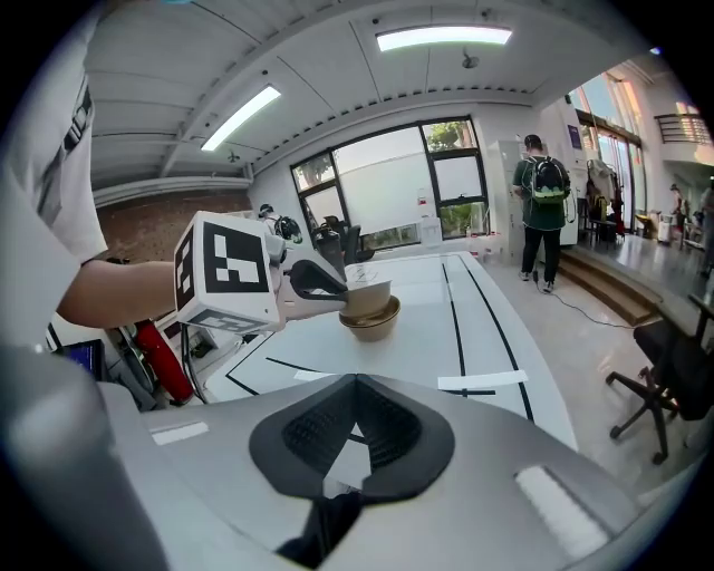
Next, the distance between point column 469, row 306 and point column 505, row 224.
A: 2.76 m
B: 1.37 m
A
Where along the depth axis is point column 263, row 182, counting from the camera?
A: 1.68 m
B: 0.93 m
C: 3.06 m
C
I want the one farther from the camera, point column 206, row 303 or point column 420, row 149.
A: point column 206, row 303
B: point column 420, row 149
B
